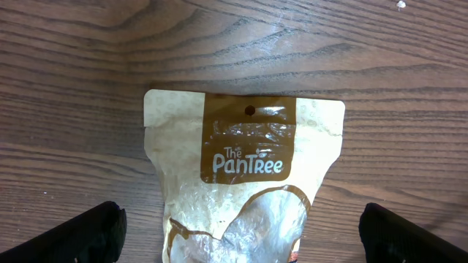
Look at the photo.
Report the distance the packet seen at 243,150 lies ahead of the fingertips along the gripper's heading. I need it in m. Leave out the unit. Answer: 0.079
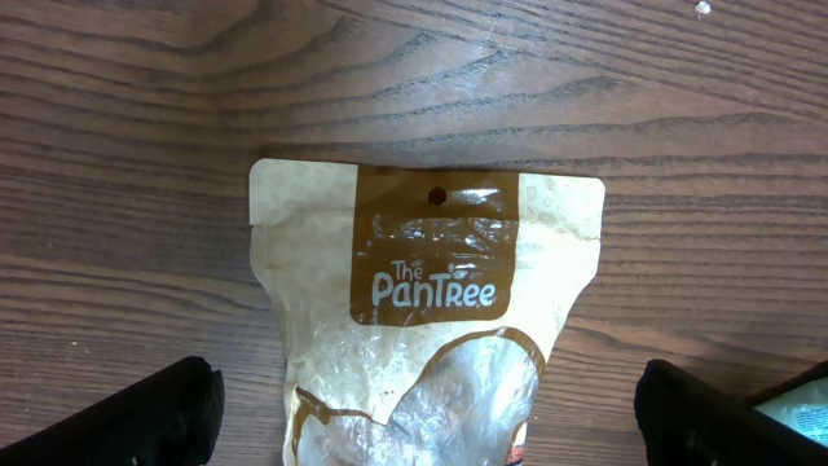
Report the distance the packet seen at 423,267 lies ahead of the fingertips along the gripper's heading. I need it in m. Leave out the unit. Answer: 0.079
